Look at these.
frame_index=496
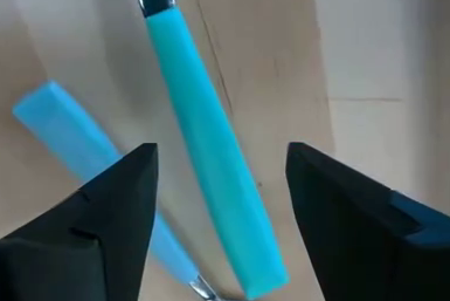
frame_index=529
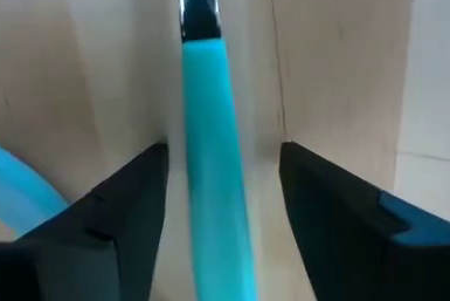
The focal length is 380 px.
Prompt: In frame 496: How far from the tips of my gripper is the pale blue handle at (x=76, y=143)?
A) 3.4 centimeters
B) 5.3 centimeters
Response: B

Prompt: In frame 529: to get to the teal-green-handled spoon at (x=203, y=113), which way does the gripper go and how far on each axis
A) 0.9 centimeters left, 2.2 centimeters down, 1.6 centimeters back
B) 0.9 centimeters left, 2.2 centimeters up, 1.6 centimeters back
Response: B

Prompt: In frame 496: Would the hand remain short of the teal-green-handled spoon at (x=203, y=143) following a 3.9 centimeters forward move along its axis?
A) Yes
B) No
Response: B

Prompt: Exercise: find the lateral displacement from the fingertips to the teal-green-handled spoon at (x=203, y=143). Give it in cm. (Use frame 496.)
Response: 0.8 centimeters left

